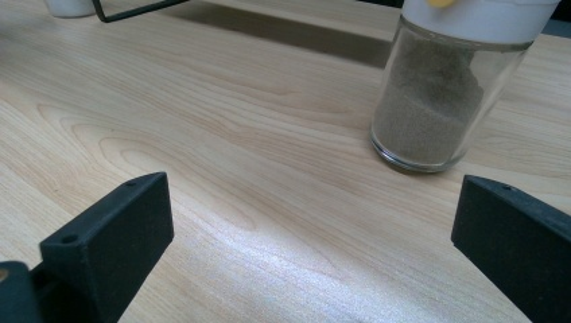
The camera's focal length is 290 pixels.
Does the camera see point x=221, y=271 from a shorter distance than point x=314, y=125?
yes

Does the camera see point x=303, y=214 from a shorter distance than point x=360, y=23?
yes

Does the camera see point x=155, y=69 from a shorter distance than point x=175, y=269?
no

Tell me the distance from the viewpoint to point x=225, y=76. No need to be exact. Tell me briefly.
The camera is separated from point x=225, y=76 by 20 centimetres.

So how far is point x=221, y=271 from point x=314, y=125? No need to be exact. Tell me briefly.
Between point x=221, y=271 and point x=314, y=125, the distance is 9 centimetres.

Point x=225, y=76 is how far from point x=175, y=269? No need to be exact. Tell me briefly.
The segment joining point x=175, y=269 and point x=225, y=76 has a length of 14 centimetres.

